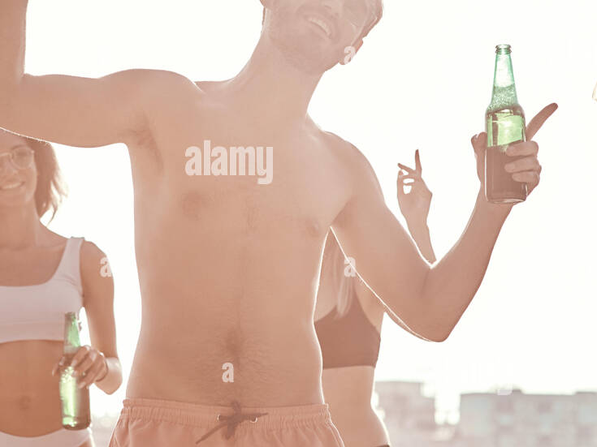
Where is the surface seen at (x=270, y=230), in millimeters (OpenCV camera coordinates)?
(-76, 20, 3240)

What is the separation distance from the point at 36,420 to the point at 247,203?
6.09 ft

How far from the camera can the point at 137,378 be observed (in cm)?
319

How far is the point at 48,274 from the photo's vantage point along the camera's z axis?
4.78m

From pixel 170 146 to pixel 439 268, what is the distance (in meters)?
0.89

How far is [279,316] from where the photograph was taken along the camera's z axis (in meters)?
3.23

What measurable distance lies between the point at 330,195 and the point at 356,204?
16 centimetres

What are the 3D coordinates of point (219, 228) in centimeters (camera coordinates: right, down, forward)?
(-21, 1, 319)

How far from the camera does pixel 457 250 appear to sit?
138 inches

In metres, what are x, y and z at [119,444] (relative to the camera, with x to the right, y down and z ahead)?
(-0.48, 0.59, 3.16)

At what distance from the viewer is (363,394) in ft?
16.5

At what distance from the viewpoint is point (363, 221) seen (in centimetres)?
357

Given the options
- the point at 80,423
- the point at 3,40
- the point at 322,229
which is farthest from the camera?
the point at 80,423

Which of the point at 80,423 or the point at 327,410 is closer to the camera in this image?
the point at 327,410

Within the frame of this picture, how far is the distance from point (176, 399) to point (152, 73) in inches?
36.9

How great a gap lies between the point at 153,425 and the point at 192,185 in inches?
25.7

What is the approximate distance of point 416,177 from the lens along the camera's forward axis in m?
5.50

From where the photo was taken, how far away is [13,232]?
4.92 metres

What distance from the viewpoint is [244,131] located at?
10.9 feet

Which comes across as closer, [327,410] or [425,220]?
[327,410]

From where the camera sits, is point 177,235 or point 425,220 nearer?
point 177,235

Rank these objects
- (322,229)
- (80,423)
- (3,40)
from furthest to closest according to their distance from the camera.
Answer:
(80,423), (322,229), (3,40)

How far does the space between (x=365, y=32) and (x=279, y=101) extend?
0.34m
